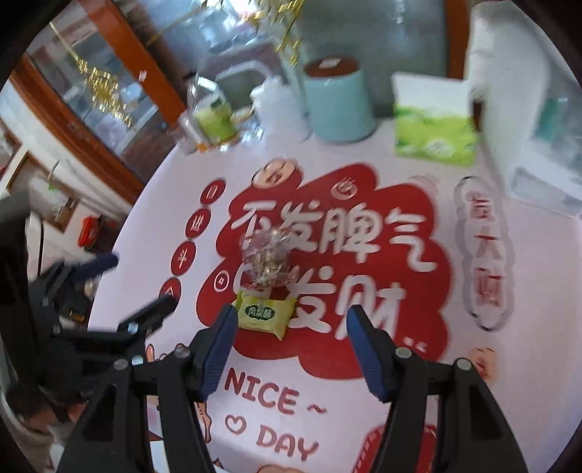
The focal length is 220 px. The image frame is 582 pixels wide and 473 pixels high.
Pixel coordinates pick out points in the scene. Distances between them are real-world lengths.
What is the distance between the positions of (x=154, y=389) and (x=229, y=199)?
0.332 metres

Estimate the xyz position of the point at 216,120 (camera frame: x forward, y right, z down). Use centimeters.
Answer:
(37.0, -15.0, -25.7)

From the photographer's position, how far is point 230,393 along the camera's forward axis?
0.717ft

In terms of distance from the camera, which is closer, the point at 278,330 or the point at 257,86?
the point at 278,330

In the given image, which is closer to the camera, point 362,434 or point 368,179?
point 362,434

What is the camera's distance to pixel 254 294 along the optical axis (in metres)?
0.261

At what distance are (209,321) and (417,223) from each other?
0.964 ft

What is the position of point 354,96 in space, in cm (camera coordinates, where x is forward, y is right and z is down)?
(25.8, 9.1, -22.4)

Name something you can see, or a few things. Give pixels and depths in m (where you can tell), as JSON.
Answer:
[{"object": "yellow snack packet", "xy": [263, 314], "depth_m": 0.234}, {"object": "worktop", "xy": [463, 403]}]

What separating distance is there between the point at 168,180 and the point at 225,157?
17.1 cm

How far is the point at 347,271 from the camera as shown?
0.245 meters

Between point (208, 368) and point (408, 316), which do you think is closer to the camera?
point (208, 368)

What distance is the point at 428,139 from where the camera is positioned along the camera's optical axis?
9.52 inches

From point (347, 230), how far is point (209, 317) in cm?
21.1

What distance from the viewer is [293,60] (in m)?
0.304

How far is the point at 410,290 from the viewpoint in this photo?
0.700ft

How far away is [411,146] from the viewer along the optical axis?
0.870ft

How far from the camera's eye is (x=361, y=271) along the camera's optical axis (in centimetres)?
24.1
